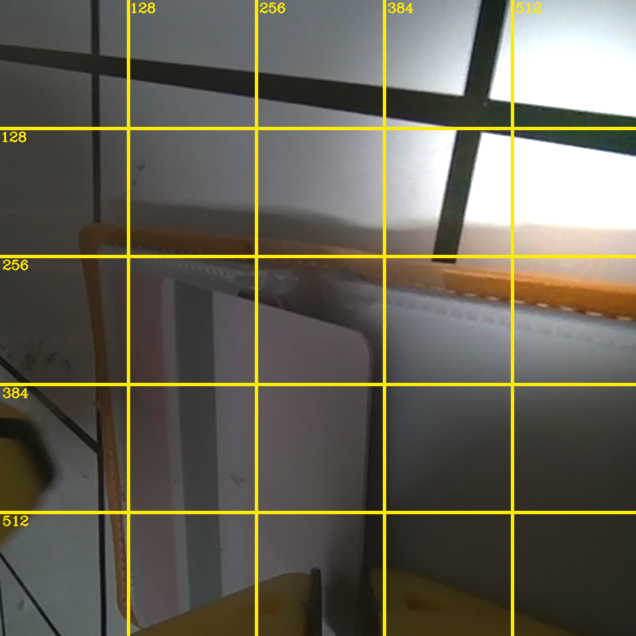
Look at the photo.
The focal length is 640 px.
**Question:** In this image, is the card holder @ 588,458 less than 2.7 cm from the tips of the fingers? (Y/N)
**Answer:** N

